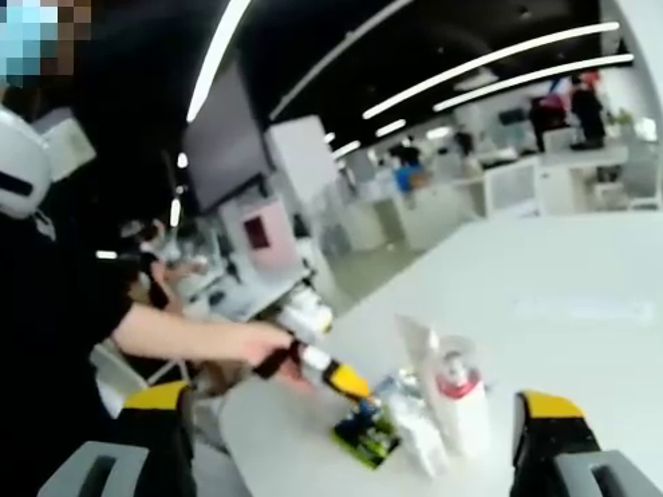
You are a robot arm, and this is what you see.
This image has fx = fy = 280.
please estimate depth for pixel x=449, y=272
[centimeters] 76.5
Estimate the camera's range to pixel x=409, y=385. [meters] 0.418
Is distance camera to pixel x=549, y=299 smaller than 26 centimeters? no
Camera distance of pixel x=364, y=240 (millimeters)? 3919
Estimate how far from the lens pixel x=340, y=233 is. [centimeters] 421.1
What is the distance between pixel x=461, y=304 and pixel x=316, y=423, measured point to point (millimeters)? 401
